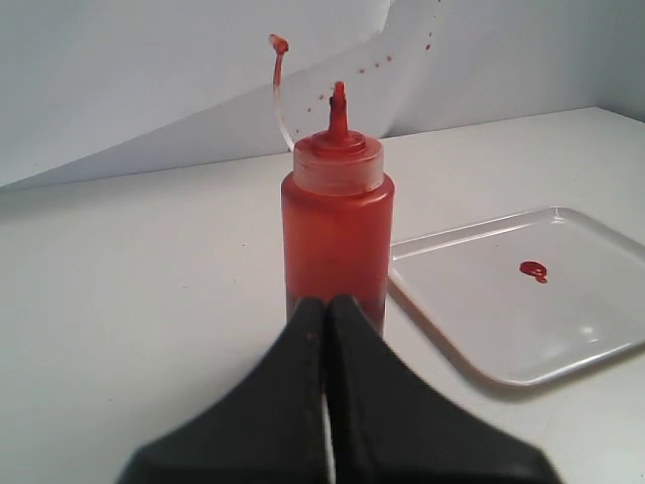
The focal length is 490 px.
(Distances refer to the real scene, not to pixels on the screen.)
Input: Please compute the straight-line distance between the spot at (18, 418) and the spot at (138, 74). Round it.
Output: About 37 cm
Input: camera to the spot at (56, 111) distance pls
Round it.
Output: About 53 cm
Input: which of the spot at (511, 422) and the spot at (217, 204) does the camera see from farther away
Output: The spot at (217, 204)
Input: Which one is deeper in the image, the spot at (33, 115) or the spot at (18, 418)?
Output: The spot at (33, 115)
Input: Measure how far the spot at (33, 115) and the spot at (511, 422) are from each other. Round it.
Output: About 53 cm
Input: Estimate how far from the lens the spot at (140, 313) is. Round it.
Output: About 40 cm
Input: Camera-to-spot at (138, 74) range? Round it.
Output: About 54 cm
